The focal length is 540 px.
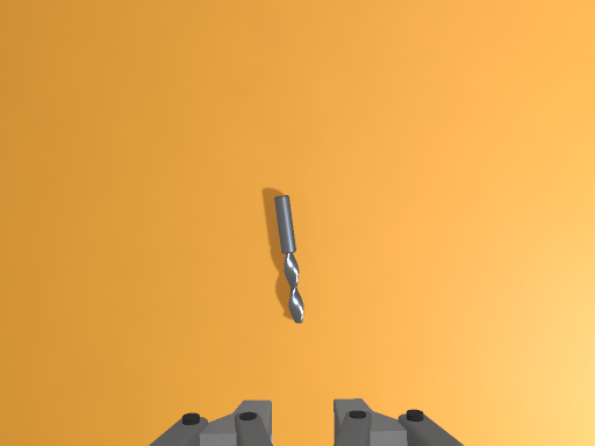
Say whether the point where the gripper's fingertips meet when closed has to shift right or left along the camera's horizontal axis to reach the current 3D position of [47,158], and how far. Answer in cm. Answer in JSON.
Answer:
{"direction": "left", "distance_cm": 21.5}

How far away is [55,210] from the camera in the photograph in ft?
1.506

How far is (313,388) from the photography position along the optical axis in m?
0.465

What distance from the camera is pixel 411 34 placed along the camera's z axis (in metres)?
0.452

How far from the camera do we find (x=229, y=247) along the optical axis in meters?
0.460

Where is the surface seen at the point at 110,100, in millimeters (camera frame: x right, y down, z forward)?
(-158, -104, 455)

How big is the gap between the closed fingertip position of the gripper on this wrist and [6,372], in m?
0.402

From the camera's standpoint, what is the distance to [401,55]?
45.3cm

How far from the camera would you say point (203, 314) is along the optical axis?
46.3 cm

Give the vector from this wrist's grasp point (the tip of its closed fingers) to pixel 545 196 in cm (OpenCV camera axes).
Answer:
(21.0, -8.4, 29.7)

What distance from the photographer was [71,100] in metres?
0.455

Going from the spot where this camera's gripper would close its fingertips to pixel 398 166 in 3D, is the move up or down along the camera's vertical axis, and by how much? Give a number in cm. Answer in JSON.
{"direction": "up", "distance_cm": 11.0}

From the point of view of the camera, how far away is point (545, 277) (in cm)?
46.1

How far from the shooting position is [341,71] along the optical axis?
1.488 ft

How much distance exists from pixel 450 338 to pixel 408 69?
0.234m

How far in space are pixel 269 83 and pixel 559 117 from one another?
24.8 centimetres

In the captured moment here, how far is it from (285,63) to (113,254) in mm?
220

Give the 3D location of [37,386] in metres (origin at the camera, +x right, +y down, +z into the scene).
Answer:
(-0.226, 0.142, 0.466)

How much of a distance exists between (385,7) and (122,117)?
0.791 feet

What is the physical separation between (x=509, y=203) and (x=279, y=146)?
7.98 inches

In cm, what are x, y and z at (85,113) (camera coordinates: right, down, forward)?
(-18.0, -9.3, 45.5)

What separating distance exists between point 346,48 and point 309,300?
217 mm
